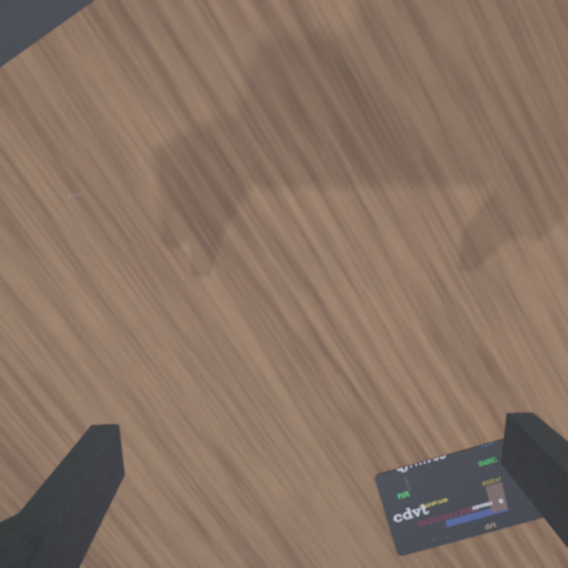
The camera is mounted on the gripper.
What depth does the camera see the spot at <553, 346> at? 0.231 meters.
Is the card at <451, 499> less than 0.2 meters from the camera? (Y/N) N.
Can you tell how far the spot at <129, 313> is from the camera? 0.223 meters.
